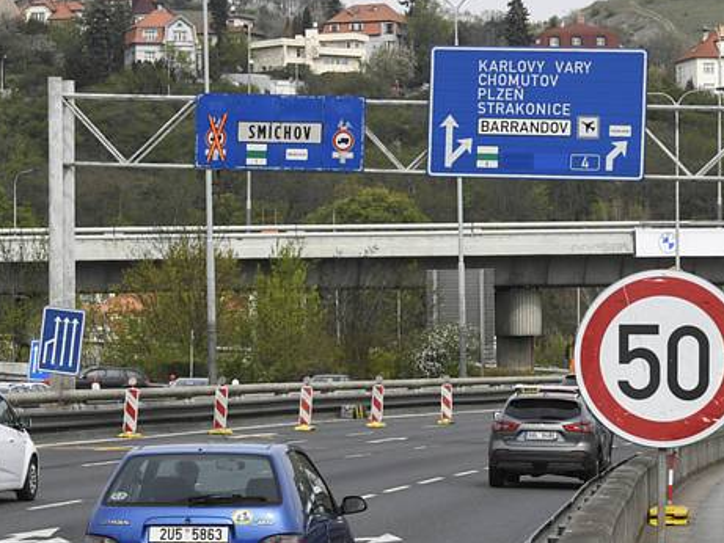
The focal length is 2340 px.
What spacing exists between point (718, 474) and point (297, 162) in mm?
12905

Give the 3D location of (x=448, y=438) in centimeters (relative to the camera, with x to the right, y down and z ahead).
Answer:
(192, 373, 5216)

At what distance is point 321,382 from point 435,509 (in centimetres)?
4135

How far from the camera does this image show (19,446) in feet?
95.7

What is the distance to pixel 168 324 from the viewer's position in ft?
257

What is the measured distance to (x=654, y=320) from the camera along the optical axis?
11.0 meters

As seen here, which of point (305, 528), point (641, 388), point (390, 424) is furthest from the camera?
point (390, 424)

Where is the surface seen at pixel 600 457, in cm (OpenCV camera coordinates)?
(359, 280, 3515)

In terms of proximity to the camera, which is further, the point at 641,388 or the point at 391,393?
the point at 391,393

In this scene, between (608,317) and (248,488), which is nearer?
(608,317)

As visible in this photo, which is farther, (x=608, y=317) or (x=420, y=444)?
(x=420, y=444)

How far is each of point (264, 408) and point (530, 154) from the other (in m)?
16.1

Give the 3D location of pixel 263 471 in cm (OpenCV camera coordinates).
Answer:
(-60, 122, 1435)

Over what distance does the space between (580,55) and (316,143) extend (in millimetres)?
5488

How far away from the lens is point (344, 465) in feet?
128

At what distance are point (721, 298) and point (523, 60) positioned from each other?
34839 mm

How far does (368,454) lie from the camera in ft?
142

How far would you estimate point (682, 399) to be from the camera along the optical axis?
10812mm

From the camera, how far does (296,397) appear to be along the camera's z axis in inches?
2377

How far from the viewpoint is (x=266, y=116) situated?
4614 centimetres

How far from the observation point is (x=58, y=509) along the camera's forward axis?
27.2 metres

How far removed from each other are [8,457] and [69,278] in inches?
741

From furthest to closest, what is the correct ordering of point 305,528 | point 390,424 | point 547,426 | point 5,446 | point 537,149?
point 390,424, point 537,149, point 547,426, point 5,446, point 305,528
